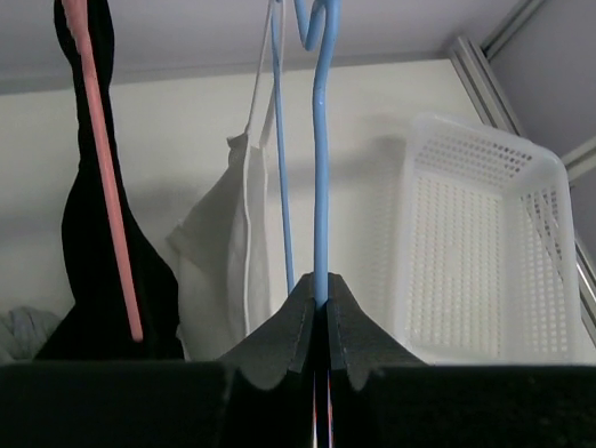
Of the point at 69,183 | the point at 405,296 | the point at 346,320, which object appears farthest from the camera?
the point at 405,296

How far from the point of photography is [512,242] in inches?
27.12

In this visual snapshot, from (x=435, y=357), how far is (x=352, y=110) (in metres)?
0.401

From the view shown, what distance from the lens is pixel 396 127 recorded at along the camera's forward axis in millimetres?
737

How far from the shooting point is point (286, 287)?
1.928 feet

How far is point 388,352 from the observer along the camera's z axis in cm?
8.2

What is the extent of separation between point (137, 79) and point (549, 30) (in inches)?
27.07

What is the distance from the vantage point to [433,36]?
801 millimetres

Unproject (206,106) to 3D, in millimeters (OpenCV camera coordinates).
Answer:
(-132, -169, 659)

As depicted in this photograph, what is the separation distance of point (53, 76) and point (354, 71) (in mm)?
451

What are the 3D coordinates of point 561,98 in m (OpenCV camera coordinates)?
(0.464, -0.221, 0.759)

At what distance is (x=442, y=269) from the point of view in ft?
2.133

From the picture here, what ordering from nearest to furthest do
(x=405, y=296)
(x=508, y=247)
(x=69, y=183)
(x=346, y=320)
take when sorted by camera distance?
(x=346, y=320), (x=69, y=183), (x=405, y=296), (x=508, y=247)

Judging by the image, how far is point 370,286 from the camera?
0.619 metres

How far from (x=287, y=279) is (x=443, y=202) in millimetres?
288

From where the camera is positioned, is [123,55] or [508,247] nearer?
[123,55]

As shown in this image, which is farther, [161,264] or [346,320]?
[161,264]

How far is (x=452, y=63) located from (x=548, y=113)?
0.198 m

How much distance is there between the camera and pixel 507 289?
2.174ft

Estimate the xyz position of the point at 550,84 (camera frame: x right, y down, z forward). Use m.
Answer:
(0.453, -0.251, 0.773)

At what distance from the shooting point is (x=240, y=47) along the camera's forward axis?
68.6cm

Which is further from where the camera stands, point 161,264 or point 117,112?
point 117,112

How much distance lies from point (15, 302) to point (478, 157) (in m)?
0.642
